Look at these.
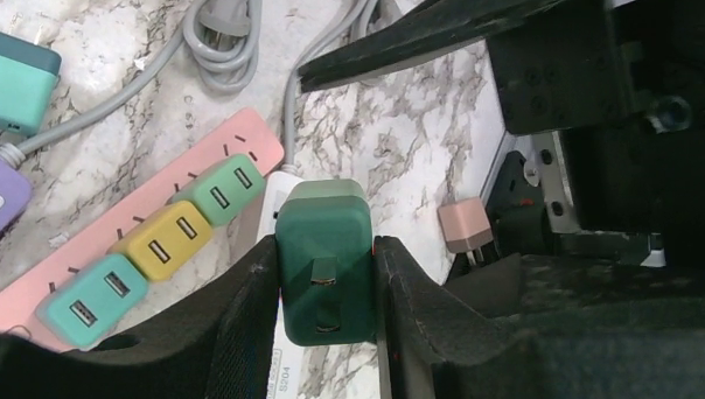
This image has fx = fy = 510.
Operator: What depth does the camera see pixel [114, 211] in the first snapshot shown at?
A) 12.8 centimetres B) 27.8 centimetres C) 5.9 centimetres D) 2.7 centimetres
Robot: B
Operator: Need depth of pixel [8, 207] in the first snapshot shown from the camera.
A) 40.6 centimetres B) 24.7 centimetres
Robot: B
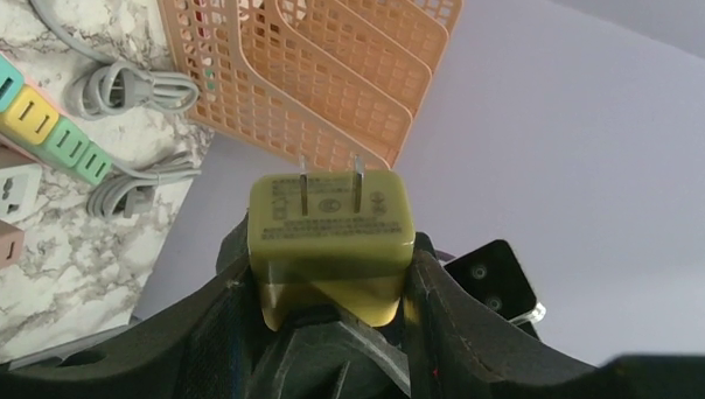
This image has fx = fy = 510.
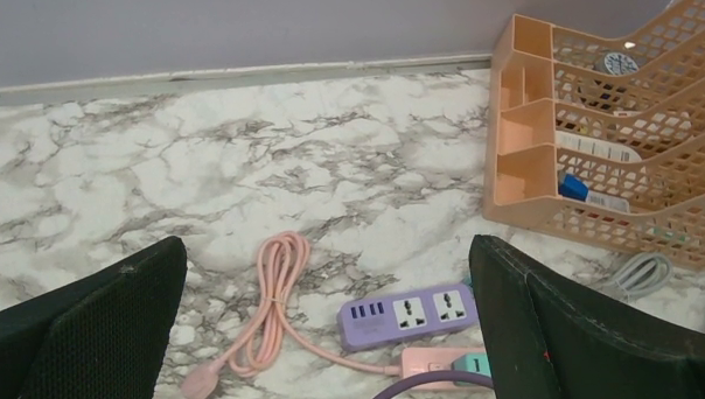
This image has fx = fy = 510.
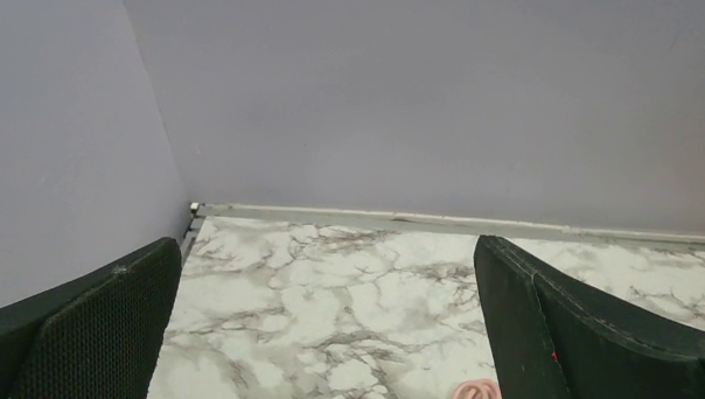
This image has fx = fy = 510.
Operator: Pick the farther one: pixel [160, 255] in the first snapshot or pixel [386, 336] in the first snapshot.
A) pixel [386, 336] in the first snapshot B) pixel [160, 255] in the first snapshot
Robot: B
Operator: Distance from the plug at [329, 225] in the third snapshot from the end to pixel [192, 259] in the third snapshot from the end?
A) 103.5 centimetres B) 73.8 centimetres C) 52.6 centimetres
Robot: B
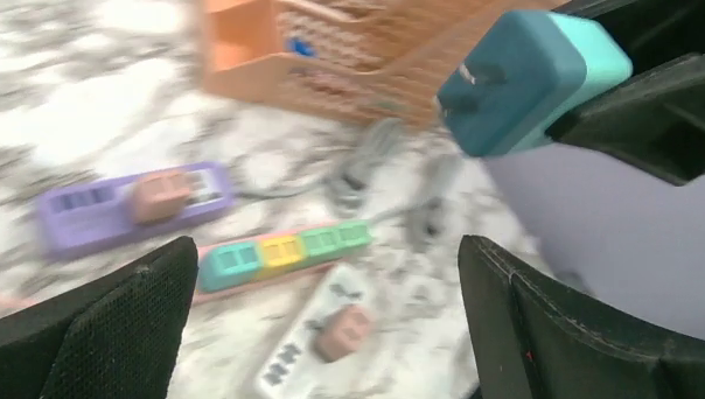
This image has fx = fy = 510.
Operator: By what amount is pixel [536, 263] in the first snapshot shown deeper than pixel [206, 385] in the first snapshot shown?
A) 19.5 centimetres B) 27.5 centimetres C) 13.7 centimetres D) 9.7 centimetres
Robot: D
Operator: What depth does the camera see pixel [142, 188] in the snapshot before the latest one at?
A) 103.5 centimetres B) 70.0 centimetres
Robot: B
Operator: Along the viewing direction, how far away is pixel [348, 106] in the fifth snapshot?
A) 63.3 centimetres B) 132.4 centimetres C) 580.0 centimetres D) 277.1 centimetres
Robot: A
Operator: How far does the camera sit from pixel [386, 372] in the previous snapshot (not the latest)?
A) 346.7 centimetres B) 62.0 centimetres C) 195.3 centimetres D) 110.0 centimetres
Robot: B
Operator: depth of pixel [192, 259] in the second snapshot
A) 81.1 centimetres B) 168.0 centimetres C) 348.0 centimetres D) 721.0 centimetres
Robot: A
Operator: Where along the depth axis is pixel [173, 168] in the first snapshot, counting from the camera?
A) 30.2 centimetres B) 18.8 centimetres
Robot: A
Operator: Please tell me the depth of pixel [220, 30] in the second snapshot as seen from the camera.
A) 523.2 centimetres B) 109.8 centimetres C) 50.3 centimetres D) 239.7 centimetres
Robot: C
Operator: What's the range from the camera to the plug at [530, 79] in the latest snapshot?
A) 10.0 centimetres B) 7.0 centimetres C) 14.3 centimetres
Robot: C
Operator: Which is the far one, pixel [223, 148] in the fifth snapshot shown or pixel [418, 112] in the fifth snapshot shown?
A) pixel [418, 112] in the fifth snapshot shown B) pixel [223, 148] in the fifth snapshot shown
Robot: A
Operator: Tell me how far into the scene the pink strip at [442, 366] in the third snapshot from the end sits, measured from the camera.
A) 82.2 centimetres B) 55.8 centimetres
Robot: B
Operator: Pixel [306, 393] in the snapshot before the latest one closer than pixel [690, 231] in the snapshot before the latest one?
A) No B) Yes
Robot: B
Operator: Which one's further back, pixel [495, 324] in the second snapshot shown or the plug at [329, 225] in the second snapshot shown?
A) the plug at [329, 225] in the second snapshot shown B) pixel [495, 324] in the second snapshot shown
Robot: A
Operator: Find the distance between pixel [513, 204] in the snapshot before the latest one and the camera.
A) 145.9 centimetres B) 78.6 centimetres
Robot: B
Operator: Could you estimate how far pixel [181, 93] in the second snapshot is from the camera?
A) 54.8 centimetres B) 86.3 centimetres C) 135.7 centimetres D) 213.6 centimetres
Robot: A
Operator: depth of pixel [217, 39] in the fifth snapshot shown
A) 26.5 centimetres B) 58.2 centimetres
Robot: B
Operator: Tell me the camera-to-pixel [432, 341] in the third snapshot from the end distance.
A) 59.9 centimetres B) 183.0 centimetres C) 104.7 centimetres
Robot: A
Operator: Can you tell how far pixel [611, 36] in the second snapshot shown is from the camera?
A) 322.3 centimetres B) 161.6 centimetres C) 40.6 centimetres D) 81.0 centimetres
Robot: D
